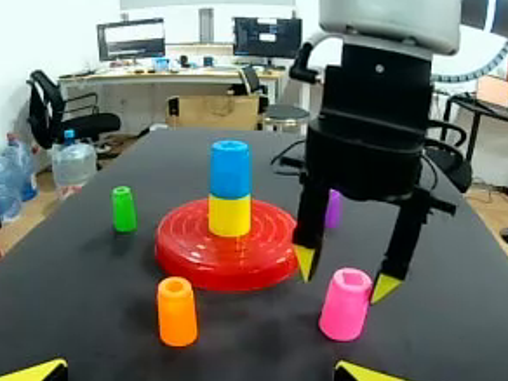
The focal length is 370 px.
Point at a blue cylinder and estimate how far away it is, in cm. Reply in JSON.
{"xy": [232, 166], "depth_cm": 37.3}
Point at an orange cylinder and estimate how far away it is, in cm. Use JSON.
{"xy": [174, 293], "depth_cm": 28.4}
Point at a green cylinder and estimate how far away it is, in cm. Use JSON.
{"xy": [120, 197], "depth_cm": 46.7}
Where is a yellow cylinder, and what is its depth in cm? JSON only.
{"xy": [228, 214], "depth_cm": 39.8}
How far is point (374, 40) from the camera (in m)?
0.169
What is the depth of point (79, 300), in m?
0.356
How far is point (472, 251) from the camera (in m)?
0.428
